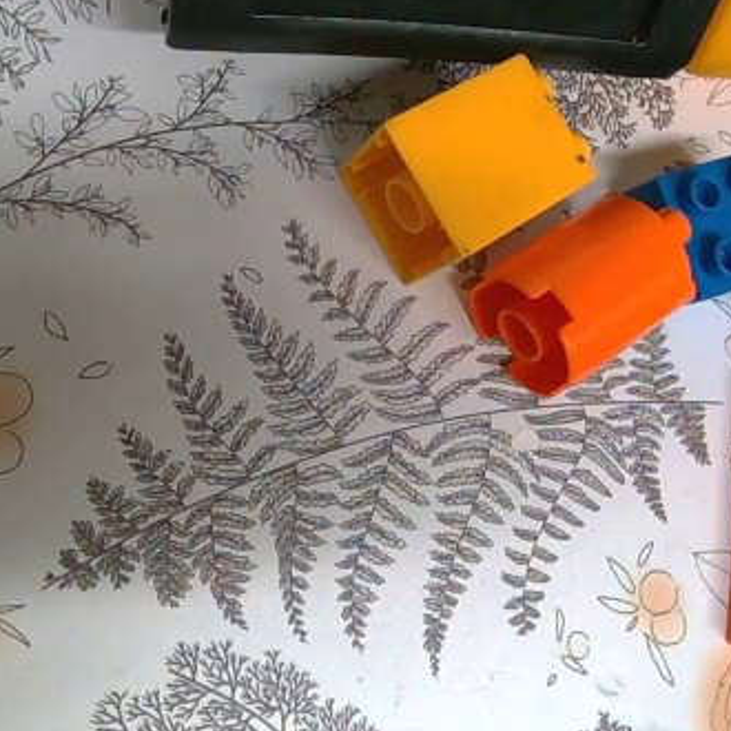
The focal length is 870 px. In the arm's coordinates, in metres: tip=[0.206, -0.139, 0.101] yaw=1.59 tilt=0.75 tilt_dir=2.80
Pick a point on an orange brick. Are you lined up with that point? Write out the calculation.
Orange brick: at (583, 291)
Going straight down, the gripper lands at: (203, 542)
Gap right in the image: about 0.073 m
Gap up in the image: about 0.050 m
Image right, in the arm's axes = (cos(yaw), sin(yaw)) = (cos(1.59), sin(1.59)) = (-0.019, 1.000)
Image up, in the arm's axes = (-sin(yaw), cos(yaw)) = (-1.000, -0.019)
Move = gap right * image right + gap up * image up = 0.073 * (-0.019, 1.000) + 0.050 * (-1.000, -0.019) = (-0.051, 0.072) m
Target = tip + move = (0.206, -0.139) + (-0.051, 0.072) = (0.155, -0.067) m
Length of the move = sqrt((-0.051)^2 + 0.072^2) = 0.088 m
Lined up (within 0.02 m)? 0.088 >= 0.02, so no
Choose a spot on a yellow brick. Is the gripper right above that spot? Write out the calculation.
Yellow brick: at (468, 162)
Going straight down, the gripper lands at: (203, 542)
Gap right in the image: about 0.047 m
Gap up in the image: about 0.074 m
Image right, in the arm's axes = (cos(yaw), sin(yaw)) = (cos(1.59), sin(1.59)) = (-0.019, 1.000)
Image up, in the arm's axes = (-sin(yaw), cos(yaw)) = (-1.000, -0.019)
Move = gap right * image right + gap up * image up = 0.047 * (-0.019, 1.000) + 0.074 * (-1.000, -0.019) = (-0.075, 0.046) m
Target = tip + move = (0.206, -0.139) + (-0.075, 0.046) = (0.131, -0.093) m
Length of the move = sqrt((-0.075)^2 + 0.046^2) = 0.088 m
Lined up (within 0.02 m)? 0.088 >= 0.02, so no
